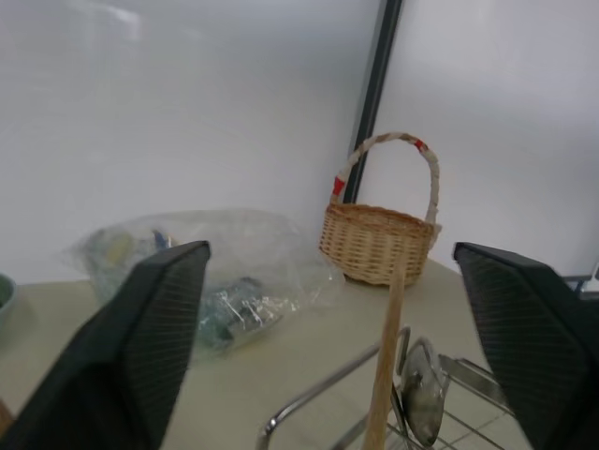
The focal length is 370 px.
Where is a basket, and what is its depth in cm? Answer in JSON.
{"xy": [362, 239], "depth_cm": 60.8}
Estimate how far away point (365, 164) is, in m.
0.949
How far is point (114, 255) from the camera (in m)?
0.440
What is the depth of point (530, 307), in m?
0.070
